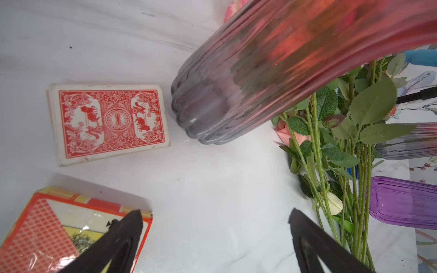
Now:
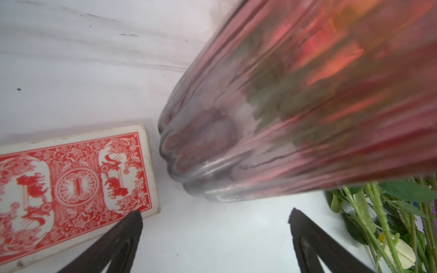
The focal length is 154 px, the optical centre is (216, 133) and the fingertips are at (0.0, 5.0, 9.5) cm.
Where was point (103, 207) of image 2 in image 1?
[134, 135]
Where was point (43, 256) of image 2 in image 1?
[99, 157]
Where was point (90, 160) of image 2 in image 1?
[125, 104]
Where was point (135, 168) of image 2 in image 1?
[155, 114]
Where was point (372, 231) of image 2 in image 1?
[315, 186]
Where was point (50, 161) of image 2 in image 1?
[100, 100]
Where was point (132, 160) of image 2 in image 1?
[153, 109]
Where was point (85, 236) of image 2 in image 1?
[123, 151]
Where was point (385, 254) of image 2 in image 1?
[323, 205]
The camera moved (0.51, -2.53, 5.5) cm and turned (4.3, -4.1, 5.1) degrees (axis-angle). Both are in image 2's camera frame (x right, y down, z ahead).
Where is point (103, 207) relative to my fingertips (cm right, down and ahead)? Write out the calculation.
Same point in image 1: (134, 135)
Lens distortion: small, but non-square pixels can throw off triangulation
Estimated depth ≈ 10.1 cm
Right of the camera ≈ -7.4 cm
Down from the camera ≈ 4.6 cm
From the fingertips = (right, down, depth) - fingertips = (-7.4, 4.6, 10.1) - (0.0, 5.0, 9.5) = (-7.4, -0.4, 0.6) cm
If I closed now, would that point be between the fingertips? no
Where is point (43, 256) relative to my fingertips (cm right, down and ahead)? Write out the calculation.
Same point in image 1: (99, 157)
Lens distortion: small
Corrected for the turn = (99, 157) rotated by (-4.3, 4.1, -5.1) degrees = (117, 177)
Shift in y = 177 - 256 = -79 px
Pixels from centre = 177 - 133 = 44 px
Depth = (focal length × move down - pixels from centre × move ahead) / shift = (154 × (-2.53) - 44 × 5.5) / (-79) = (-389.62 - 242) / (-79) = -631.62 / (-79) = 8.0 cm
Right of the camera ≈ -9.1 cm
Down from the camera ≈ 6.1 cm
From the fingertips = (right, down, depth) - fingertips = (-9.1, 6.1, 8.0) - (0.0, 5.0, 9.5) = (-9.1, 1.1, -1.5) cm
If I closed now, would that point be between the fingertips? no
